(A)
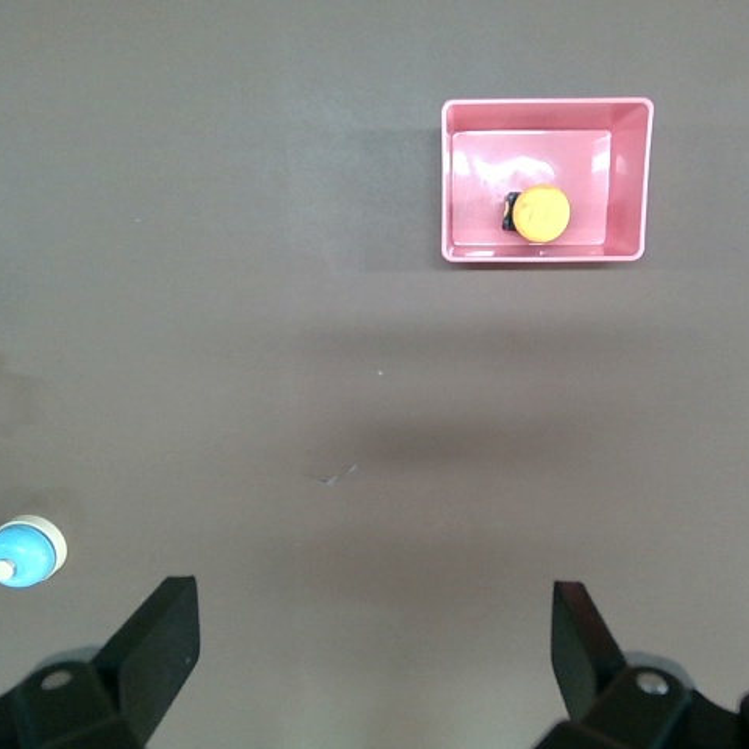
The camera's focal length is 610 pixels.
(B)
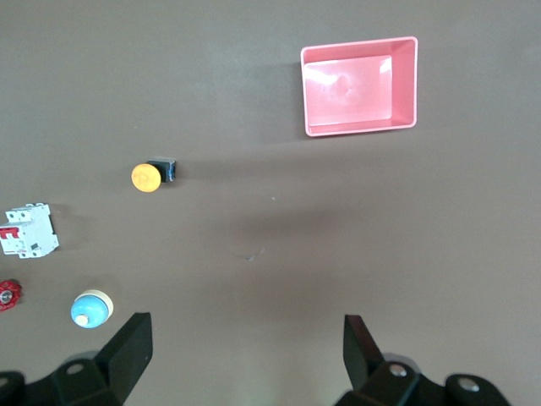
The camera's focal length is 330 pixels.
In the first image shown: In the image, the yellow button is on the right.
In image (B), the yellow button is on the left.
